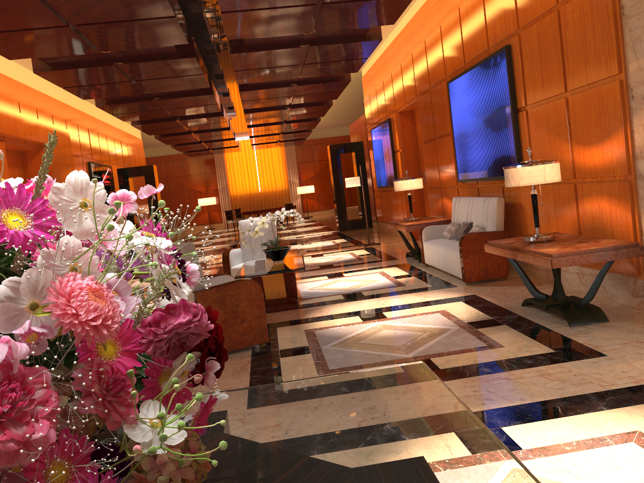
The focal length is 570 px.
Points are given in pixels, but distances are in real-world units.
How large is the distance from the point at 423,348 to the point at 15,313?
3.91 metres

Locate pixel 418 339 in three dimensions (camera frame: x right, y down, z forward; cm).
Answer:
(76, 77, 455)

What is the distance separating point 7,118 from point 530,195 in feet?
26.2

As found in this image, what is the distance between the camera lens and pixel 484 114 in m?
6.96

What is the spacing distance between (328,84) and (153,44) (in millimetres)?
4647

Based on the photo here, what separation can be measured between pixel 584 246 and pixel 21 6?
5.34 metres

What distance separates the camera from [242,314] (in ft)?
15.5

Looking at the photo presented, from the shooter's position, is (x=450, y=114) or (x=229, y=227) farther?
(x=229, y=227)

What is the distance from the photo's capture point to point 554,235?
481cm

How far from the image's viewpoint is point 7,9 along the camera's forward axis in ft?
17.3

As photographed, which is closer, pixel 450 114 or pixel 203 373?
pixel 203 373

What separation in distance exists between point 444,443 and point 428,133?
346 inches

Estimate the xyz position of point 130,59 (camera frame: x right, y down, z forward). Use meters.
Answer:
(-2.62, -2.49, 7.71)

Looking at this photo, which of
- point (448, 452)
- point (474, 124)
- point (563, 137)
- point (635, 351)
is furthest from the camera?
point (474, 124)

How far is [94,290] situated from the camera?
0.64 m

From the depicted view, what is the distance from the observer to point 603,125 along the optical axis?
15.5 ft

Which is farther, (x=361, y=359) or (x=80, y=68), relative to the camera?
(x=80, y=68)

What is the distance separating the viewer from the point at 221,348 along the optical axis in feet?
2.65

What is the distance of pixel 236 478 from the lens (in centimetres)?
110

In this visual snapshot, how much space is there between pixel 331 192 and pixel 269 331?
2275 cm

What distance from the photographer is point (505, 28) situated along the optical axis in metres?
6.19

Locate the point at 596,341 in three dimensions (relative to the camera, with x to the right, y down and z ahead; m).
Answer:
(1.90, 0.69, 3.98)

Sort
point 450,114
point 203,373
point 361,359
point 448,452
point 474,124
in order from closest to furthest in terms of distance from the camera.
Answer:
point 203,373, point 448,452, point 361,359, point 474,124, point 450,114
